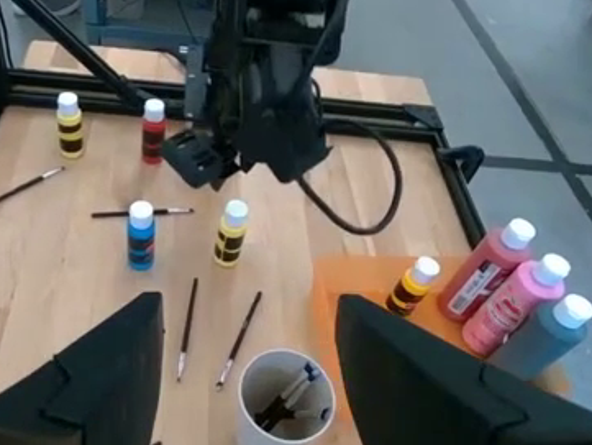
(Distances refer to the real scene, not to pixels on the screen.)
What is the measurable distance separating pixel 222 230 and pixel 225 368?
0.537 ft

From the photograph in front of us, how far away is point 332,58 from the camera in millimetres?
421

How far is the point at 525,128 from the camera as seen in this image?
2.673 metres

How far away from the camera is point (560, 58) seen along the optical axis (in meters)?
3.210

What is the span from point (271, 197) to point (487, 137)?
6.561ft

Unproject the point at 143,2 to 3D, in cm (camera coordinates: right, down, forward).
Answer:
(-66.6, -96.4, 225.6)

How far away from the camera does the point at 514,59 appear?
10.160 feet

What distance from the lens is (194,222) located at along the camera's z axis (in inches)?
28.71

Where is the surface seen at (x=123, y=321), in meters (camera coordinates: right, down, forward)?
(-0.029, 0.017, 0.086)

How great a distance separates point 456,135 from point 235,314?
2.078 metres

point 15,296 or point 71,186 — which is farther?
point 71,186

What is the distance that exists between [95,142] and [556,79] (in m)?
2.857

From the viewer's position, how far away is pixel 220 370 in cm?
59.9

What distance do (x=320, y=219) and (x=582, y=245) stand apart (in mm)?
1771

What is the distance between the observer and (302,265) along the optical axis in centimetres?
72.8

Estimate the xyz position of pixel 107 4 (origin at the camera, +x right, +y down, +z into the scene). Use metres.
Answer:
(-0.811, -0.944, 2.197)

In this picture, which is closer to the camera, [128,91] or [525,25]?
[128,91]

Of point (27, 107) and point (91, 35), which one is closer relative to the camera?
point (27, 107)

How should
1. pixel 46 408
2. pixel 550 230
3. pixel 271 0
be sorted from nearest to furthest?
1. pixel 46 408
2. pixel 271 0
3. pixel 550 230

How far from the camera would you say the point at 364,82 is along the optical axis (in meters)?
1.045

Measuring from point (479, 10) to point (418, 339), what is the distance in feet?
12.199

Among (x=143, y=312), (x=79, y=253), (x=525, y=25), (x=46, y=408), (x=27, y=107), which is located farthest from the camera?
(x=525, y=25)

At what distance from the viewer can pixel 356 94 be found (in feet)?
3.328
